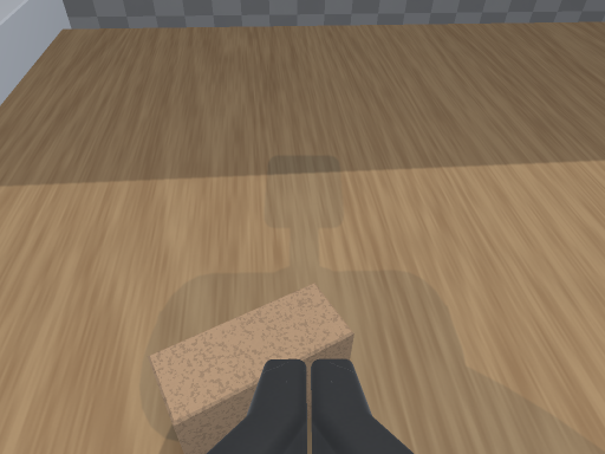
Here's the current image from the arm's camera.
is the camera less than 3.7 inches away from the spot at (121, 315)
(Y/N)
N.

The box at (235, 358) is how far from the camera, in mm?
147 millimetres.

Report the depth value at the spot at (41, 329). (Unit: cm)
21.2 centimetres.

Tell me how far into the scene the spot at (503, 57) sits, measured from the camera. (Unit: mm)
464 millimetres.

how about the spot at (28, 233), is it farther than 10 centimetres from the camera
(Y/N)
Y.

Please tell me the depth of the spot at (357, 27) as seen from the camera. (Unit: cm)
51.9 centimetres.

